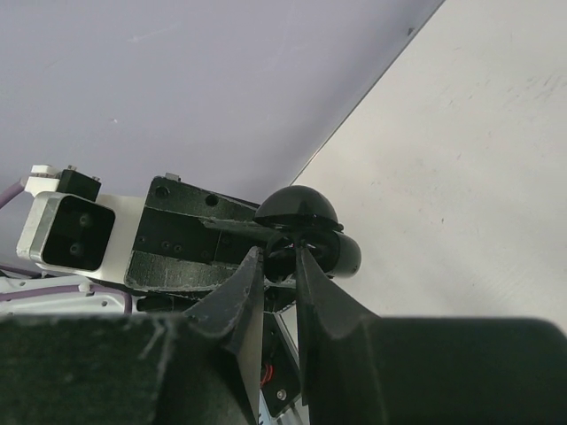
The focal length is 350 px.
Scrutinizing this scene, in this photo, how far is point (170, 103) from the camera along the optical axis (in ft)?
1.95

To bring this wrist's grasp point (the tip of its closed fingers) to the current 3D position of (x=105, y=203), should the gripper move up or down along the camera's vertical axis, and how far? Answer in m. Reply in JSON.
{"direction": "up", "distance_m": 0.025}

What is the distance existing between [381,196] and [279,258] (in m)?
0.39

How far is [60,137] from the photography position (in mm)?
554

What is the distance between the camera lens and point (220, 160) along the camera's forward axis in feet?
2.27

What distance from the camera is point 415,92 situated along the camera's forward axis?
1.807 ft

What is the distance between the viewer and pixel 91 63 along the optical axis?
51.4 cm

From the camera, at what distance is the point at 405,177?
1.629 ft

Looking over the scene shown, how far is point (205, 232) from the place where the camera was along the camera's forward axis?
0.747 feet

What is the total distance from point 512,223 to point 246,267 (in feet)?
1.20

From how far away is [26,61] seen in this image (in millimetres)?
481

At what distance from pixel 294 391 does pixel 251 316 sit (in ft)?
1.48

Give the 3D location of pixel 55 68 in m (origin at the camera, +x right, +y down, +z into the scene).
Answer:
(-0.336, -0.214, 0.499)

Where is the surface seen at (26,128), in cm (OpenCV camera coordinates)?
(-40.1, -13.4, 52.9)

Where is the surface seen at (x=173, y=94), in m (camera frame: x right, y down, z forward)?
(-0.191, -0.206, 0.587)

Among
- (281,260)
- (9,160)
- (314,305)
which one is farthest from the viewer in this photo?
(9,160)

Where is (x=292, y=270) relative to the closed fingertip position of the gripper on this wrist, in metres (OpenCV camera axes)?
(0.005, 0.007, 0.007)

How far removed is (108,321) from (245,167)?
0.70 metres

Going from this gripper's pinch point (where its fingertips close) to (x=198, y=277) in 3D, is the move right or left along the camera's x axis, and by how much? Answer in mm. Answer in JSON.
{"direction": "left", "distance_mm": 48}

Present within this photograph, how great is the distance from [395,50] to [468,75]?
25.9 cm

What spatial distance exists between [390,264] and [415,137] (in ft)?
0.65

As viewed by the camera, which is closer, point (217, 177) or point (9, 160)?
point (9, 160)

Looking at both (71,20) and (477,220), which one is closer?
(477,220)

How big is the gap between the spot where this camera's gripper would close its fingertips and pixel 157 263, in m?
0.09

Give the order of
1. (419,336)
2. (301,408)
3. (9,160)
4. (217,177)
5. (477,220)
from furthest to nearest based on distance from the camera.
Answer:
(217,177) > (9,160) > (301,408) > (477,220) > (419,336)

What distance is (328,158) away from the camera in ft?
2.08
